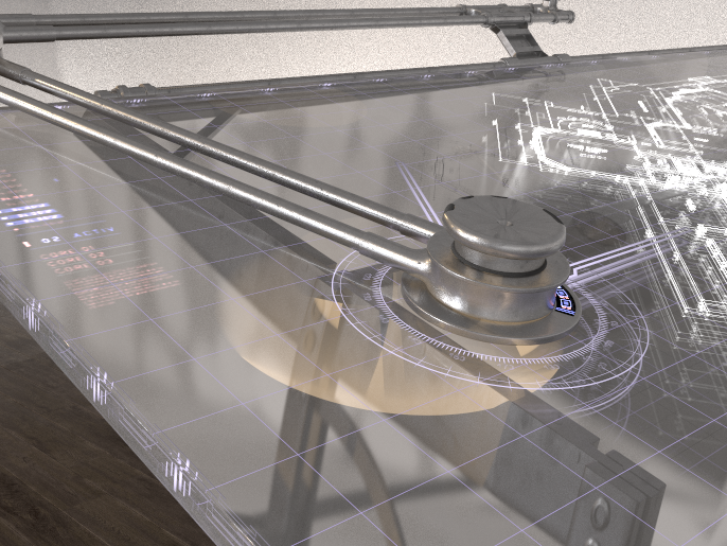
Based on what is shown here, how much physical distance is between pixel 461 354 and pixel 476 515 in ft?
0.54

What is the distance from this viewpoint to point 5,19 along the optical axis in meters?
1.10

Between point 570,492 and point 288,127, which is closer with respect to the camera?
point 570,492

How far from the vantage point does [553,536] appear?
0.49 m

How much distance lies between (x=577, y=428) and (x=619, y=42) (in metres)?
3.14

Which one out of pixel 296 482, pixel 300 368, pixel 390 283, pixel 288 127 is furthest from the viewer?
pixel 288 127

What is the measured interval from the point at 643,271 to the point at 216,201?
38cm

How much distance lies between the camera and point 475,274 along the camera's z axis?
674 millimetres

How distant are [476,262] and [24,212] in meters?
0.37

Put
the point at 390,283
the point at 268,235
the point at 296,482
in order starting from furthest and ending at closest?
the point at 268,235
the point at 390,283
the point at 296,482

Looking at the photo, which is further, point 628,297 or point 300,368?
point 628,297

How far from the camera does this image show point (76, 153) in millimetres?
896

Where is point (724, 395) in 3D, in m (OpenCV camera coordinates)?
(0.25, 0.08, 0.64)

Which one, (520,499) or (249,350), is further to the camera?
(249,350)

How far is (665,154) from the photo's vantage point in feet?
3.74

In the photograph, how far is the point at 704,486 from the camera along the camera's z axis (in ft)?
1.78

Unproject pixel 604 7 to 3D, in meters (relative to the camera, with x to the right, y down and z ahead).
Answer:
(0.91, -1.00, 3.47)

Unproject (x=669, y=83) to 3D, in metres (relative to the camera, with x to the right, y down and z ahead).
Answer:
(0.50, -0.31, 1.51)

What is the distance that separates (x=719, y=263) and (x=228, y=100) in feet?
1.92

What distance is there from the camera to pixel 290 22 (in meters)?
1.28

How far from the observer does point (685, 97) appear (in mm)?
1435

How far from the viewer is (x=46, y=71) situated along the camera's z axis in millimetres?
7404

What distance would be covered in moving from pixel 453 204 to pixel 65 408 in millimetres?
2413
